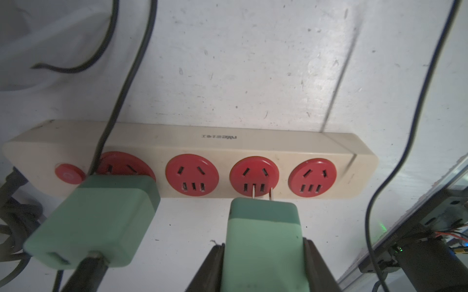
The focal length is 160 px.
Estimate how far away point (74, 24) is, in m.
0.092
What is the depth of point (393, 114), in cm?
13.8
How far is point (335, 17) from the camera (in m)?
0.098
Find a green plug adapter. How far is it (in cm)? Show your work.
Position in the image: (101, 220)
Edges: (69, 196), (133, 256)
Apparent size = √((133 - 69)² + (256 - 196)²) = 88 px
Real size ≈ 5.0 cm
Distance = focal length × real size / apparent size = 160 × 5.0 / 88 = 9.1 cm
